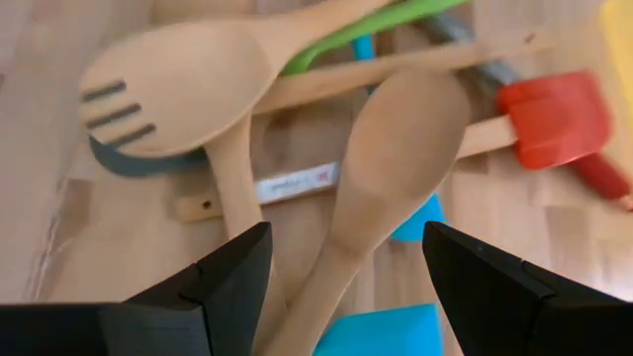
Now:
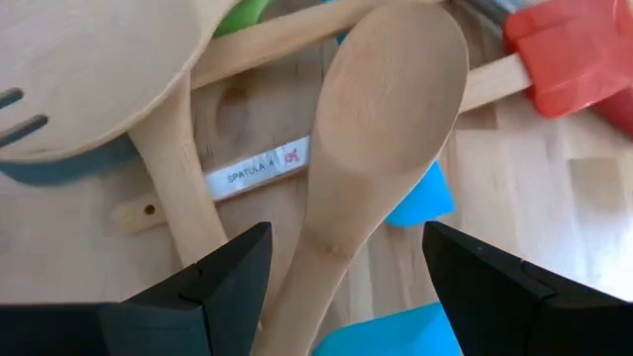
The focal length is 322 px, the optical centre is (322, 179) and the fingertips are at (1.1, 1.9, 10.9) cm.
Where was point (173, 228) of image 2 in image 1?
[228, 222]
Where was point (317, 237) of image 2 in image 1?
[338, 241]
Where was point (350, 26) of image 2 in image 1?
[378, 82]
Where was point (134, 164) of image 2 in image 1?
[198, 168]
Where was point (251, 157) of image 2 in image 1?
[291, 174]
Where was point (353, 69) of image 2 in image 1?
[378, 116]
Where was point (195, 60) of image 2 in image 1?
[263, 95]
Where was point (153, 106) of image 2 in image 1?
[230, 127]
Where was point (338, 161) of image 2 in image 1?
[361, 184]
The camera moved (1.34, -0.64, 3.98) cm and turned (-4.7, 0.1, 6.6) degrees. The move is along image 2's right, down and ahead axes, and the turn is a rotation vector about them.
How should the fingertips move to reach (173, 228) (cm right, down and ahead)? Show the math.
Match in image 1: (228, 222)
Lens distortion: small
With the camera's turn undone = (228, 222) rotated by (4.7, -0.1, -6.6) degrees = (232, 206)
Disparity in x = 232 - 173 = 59 px
Pixels from centre = 232 - 322 = -90 px
Depth = (focal length * move right - pixels from centre * move ahead) / disparity = (322 * 1.34 - (-90) * 3.98) / 59 = (431.48 - (-358.2)) / 59 = 789.68 / 59 = 13.4 cm
Right of the camera = (x - centre x) * depth / focal length = (173 - 322) * 13.4 / 322 = -6.2 cm
Down from the camera = (y - centre y) * depth / focal length = (228 - 179) * 13.4 / 322 = 2.0 cm
Offset = (right, down, depth) - fingertips = (-6.2, 2.0, 13.4) - (1.1, 1.9, 10.9) = (-7.3, 0.1, 2.5) cm
Between the fingers? no
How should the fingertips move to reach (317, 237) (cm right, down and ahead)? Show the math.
Match in image 1: (338, 241)
Lens distortion: small
With the camera's turn undone = (338, 241) rotated by (4.7, -0.1, -6.6) degrees = (343, 212)
Disparity in x = 343 - 317 = 26 px
Pixels from centre = 343 - 322 = 21 px
Depth = (focal length * move right - pixels from centre * move ahead) / disparity = (322 * 1.34 - 21 * 3.98) / 26 = (431.48 - 83.58) / 26 = 347.9 / 26 = 13.4 cm
Right of the camera = (x - centre x) * depth / focal length = (317 - 322) * 13.4 / 322 = -0.2 cm
Down from the camera = (y - centre y) * depth / focal length = (237 - 179) * 13.4 / 322 = 2.4 cm
Offset = (right, down, depth) - fingertips = (-0.2, 2.4, 13.4) - (1.1, 1.9, 10.9) = (-1.3, 0.5, 2.5) cm
Between the fingers? no
